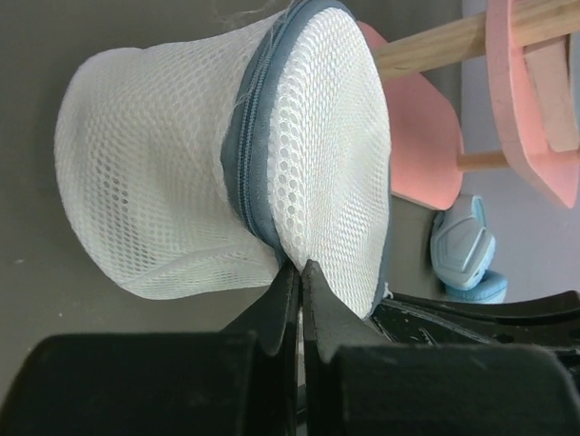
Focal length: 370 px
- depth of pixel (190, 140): 14.7 centimetres.
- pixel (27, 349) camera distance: 21.5 centimetres.
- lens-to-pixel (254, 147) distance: 12.6 centimetres.
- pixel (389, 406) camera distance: 3.0 centimetres.
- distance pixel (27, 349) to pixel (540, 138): 42.1 centimetres.
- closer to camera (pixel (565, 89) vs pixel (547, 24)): Pixel (547, 24).
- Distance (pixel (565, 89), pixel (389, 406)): 36.1 centimetres.
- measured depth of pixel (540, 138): 32.7 centimetres.
